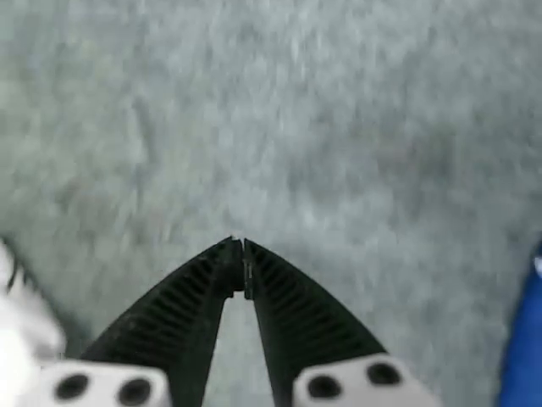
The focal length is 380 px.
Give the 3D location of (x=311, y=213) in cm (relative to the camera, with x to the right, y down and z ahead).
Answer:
(1.7, 0.6, 14.5)

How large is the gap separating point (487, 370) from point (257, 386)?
10.9 cm

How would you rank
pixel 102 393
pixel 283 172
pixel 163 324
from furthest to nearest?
pixel 283 172 → pixel 163 324 → pixel 102 393

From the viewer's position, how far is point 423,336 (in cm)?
17.0

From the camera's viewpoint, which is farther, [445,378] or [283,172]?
[445,378]

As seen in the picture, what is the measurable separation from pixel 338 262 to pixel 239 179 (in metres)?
0.052

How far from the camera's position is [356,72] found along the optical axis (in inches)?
4.83

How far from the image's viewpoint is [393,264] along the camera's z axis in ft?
0.505

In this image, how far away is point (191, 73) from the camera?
0.125m

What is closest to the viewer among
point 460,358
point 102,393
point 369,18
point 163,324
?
point 102,393

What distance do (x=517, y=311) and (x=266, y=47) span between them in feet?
0.486

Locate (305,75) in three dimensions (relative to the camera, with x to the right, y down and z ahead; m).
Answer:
(0.012, -0.039, 0.124)

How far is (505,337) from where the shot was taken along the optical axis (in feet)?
0.557

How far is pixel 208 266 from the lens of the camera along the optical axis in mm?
114

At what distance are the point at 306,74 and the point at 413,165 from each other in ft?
0.162

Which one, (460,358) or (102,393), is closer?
(102,393)

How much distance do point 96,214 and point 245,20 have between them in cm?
9.0

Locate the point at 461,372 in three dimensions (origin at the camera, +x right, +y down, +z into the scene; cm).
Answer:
(9.1, 8.2, 18.0)

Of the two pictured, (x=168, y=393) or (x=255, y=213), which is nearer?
(x=168, y=393)

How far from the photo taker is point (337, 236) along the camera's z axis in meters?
0.149

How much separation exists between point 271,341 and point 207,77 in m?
0.083

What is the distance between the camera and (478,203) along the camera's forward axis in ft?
0.464

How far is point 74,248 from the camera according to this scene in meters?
0.157
